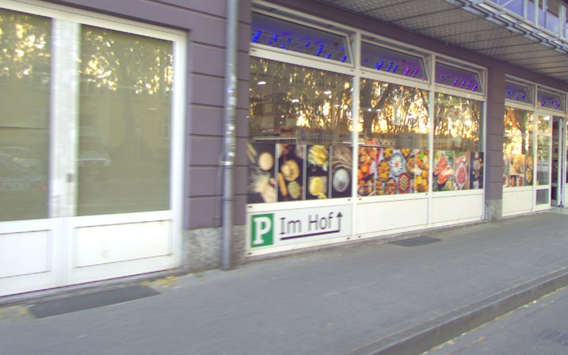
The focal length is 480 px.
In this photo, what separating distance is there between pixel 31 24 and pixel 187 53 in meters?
1.46

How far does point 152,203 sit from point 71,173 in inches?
34.2

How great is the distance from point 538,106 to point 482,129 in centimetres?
241

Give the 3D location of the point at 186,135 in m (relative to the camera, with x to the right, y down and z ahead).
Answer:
(-1.02, -0.43, 5.11)

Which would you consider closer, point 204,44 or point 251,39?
point 204,44

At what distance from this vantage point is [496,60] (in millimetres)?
9281

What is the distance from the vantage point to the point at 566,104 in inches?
483

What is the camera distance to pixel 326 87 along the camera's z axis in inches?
500

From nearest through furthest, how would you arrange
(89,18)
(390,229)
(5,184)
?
(5,184) → (89,18) → (390,229)

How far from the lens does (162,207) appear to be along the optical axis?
5.04 metres

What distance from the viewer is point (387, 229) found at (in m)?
7.45

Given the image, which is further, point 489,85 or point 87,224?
point 489,85

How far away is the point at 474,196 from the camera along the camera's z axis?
30.2 ft

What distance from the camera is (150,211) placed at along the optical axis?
4934mm

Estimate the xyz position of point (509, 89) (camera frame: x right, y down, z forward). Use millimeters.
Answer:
(5570, -2088, 11557)

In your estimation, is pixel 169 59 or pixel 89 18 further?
pixel 169 59

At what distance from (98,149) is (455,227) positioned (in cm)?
632

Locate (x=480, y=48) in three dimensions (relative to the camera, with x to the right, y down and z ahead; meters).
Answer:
(3.66, -2.31, 8.70)

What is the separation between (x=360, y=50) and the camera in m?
6.81

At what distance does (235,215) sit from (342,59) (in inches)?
107

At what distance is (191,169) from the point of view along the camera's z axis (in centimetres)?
507

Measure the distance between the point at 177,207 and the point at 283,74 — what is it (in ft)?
23.1

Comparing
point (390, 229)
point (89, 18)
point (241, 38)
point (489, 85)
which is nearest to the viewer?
point (89, 18)
